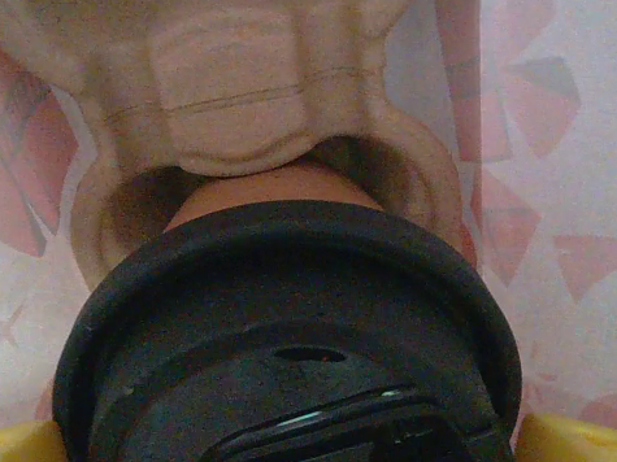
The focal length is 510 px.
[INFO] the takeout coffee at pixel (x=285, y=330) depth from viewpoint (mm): 70
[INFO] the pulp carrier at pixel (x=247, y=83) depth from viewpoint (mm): 107
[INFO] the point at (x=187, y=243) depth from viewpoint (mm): 79
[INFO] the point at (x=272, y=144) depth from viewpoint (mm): 112
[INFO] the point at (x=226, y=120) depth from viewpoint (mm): 109
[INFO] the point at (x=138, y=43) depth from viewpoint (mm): 105
